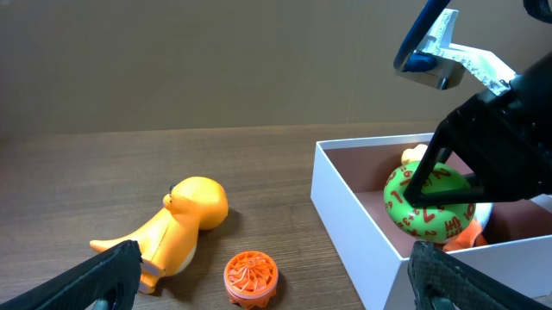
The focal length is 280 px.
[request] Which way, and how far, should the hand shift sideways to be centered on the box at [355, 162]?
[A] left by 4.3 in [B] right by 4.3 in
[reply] B
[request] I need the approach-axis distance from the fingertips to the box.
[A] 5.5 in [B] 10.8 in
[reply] B
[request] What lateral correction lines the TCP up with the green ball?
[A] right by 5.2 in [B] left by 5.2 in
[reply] A
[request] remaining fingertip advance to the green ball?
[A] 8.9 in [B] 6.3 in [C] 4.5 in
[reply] C
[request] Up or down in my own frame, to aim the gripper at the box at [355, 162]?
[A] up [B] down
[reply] B
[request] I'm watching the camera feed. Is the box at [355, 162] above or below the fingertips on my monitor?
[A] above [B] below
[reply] A
